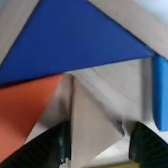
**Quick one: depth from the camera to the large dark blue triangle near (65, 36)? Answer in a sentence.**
It's about 4.1 in away.

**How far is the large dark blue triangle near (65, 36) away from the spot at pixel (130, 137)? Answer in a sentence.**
That's roughly 2.2 in.

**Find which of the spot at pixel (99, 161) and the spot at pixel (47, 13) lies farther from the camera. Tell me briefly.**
The spot at pixel (99, 161), I'd say.

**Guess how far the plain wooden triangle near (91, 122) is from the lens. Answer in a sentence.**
It's roughly 4.7 in from the lens.

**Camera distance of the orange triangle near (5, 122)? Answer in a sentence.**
Its depth is about 4.6 in.

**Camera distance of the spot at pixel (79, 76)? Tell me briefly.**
4.5 in, roughly.

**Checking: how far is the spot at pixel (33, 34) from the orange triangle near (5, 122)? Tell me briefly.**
approx 1.7 in

